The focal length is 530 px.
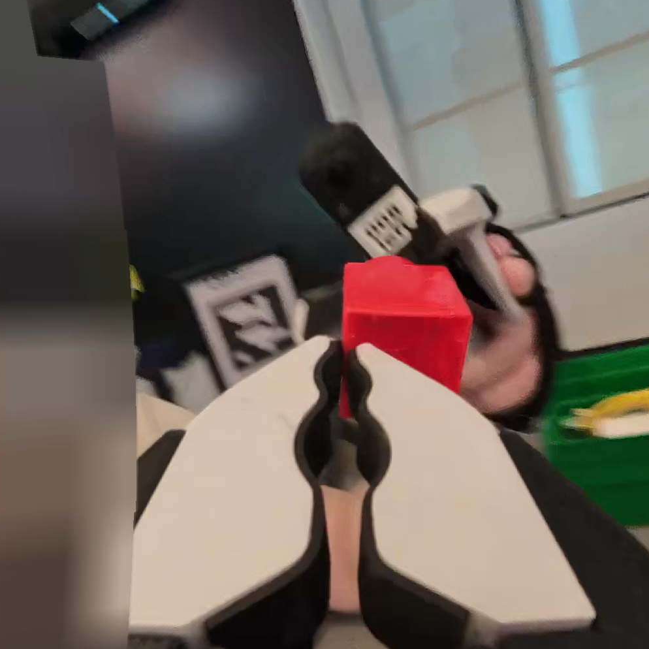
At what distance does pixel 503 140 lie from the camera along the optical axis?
2.786m

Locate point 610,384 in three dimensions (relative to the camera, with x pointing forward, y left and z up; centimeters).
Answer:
(61.5, -34.5, -7.5)

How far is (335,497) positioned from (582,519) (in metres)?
0.437

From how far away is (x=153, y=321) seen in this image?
6.244 ft

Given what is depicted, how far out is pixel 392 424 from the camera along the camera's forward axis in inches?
3.75

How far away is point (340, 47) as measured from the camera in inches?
114.04

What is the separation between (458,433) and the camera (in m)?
0.092

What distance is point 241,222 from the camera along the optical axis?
168.7 centimetres

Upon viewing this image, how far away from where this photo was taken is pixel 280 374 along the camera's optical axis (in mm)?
111

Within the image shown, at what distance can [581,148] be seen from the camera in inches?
105.11

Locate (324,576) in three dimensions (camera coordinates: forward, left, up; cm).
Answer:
(7.6, 0.0, -3.8)

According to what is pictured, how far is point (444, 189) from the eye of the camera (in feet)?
9.677

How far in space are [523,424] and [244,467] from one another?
9.08 inches

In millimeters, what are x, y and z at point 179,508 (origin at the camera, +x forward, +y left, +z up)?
(79, 22, -28)
